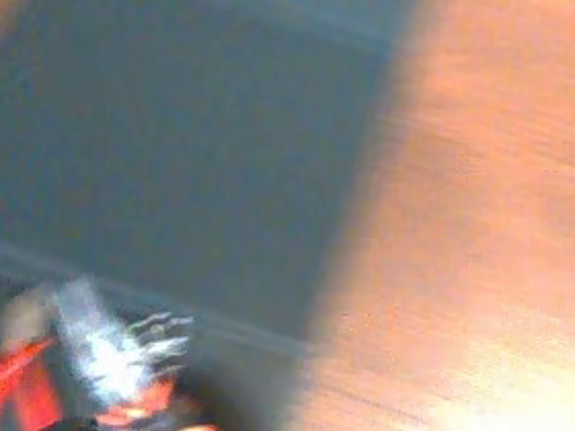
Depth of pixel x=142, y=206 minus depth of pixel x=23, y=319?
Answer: about -2.8 inches
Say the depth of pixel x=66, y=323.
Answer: about 15.6 inches
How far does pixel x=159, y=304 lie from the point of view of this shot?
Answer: about 12.1 inches
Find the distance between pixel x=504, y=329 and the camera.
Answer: about 14.6 inches
